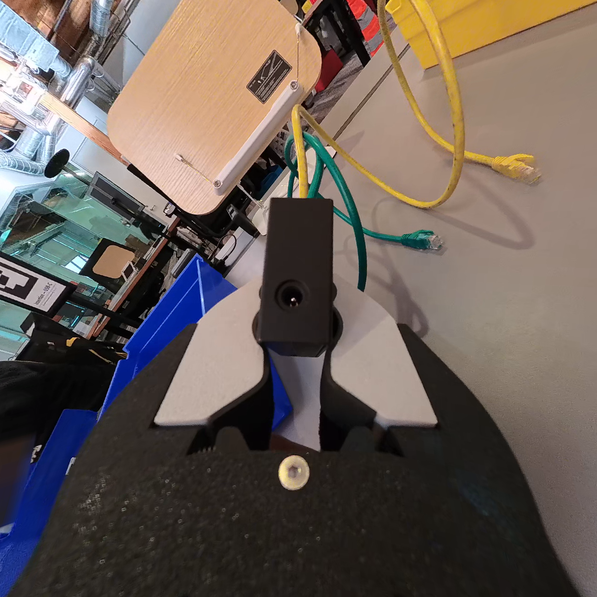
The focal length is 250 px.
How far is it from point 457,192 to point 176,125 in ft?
1.462

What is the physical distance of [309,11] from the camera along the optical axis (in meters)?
2.344

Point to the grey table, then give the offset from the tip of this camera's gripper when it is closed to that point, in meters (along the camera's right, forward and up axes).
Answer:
[484,323], offset (0.124, 0.022, -0.026)

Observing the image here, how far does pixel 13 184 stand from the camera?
3731 mm

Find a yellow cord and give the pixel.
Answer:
(423, 119)

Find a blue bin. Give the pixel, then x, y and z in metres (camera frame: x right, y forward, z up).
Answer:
(168, 329), at (-0.229, 0.440, -0.055)

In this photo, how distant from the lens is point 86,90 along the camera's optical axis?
390.5 cm

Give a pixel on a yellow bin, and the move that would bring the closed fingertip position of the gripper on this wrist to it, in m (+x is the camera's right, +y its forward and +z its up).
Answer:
(468, 29), offset (0.215, 0.172, 0.328)

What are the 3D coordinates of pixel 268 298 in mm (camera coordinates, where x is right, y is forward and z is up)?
(-10, 81, 0)

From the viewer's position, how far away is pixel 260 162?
2.407 metres

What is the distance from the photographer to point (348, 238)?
31.8cm

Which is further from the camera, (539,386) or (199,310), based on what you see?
(199,310)

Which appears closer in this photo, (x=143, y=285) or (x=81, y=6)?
(x=143, y=285)

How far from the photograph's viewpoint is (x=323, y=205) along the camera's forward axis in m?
0.090

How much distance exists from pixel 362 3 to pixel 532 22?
170.1 cm

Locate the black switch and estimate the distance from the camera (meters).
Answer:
(297, 268), 0.084 meters

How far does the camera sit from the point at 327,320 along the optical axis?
7.9cm

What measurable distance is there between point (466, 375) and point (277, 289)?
0.145 m

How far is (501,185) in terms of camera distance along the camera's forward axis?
0.679ft

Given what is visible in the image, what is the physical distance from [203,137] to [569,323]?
509 mm

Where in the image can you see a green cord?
(352, 213)

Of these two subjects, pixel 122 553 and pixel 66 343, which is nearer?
pixel 122 553

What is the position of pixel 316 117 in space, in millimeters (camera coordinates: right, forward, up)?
(231, 3299, 2386)
